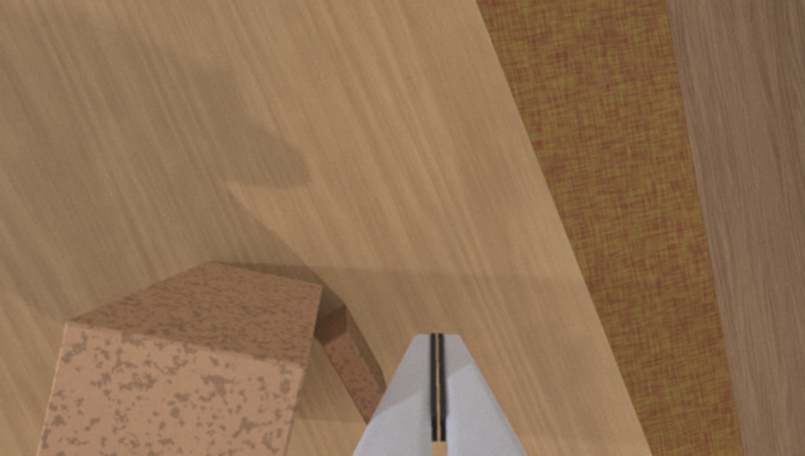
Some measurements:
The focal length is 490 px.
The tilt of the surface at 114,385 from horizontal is 0°.
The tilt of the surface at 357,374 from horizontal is 0°.
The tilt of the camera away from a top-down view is 8°.
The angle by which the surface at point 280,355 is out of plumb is 0°.
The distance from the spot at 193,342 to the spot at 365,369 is 0.09 m.
